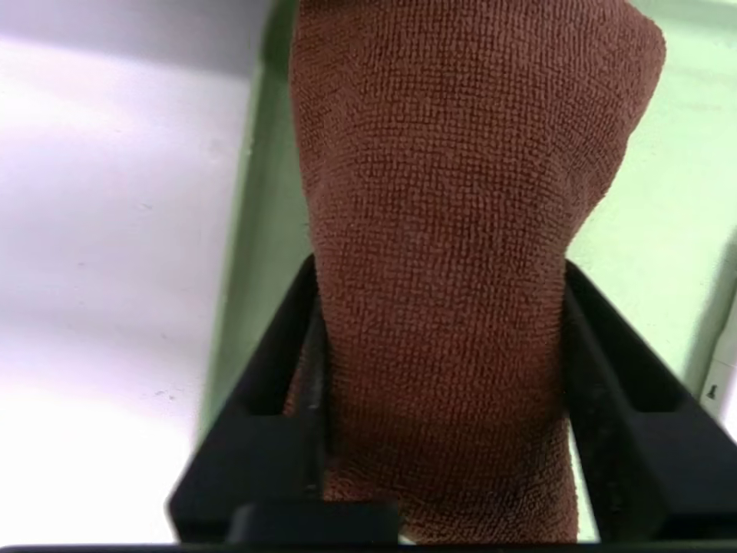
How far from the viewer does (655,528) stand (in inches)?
2.80

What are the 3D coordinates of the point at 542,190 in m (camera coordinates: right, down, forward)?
(0.036, -0.017, 0.099)

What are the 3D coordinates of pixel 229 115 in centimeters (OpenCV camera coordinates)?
(-4.4, -5.1, 15.9)

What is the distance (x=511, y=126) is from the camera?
0.097 m

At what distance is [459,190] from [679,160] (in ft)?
0.316

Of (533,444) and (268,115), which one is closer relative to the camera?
(533,444)

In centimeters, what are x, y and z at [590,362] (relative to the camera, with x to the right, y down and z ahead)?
(4.4, 1.7, 9.6)

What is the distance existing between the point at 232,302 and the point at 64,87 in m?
0.087

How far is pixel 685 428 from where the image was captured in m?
0.080

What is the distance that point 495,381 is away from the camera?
10.1 cm

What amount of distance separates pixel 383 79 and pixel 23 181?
5.19 inches

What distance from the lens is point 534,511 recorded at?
106mm

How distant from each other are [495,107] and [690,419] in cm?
6.7

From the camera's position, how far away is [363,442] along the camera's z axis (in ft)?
0.348

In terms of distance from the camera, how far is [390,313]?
0.334 ft

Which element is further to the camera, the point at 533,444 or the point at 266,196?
the point at 266,196

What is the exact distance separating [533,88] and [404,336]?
0.056 meters

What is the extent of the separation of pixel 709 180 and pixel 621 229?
0.031 m

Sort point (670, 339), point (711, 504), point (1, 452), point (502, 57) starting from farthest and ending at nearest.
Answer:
point (1, 452) > point (670, 339) > point (502, 57) > point (711, 504)

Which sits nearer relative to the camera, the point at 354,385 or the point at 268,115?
the point at 354,385

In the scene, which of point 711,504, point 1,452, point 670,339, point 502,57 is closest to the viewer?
point 711,504

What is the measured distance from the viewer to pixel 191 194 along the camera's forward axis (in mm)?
162

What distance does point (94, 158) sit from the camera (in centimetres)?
16.3
